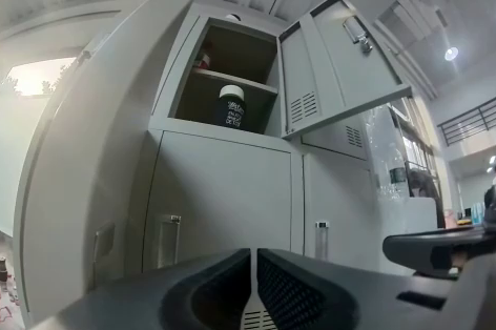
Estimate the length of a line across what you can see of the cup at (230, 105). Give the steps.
Real span ≈ 6.9 cm
Opposite edges: (216, 102), (244, 109)
Span in the image = √((244 - 216)² + (109 - 102)²) = 29 px
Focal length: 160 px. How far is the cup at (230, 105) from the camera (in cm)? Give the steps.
Depth = focal length × real span / span in the image = 160 × 6.9 / 29 = 38.1 cm
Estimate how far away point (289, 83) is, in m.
0.385
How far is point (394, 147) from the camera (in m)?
0.541
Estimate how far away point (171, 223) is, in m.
0.232
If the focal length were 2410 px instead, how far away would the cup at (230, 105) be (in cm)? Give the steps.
Depth = focal length × real span / span in the image = 2410 × 6.9 / 29 = 573.4 cm
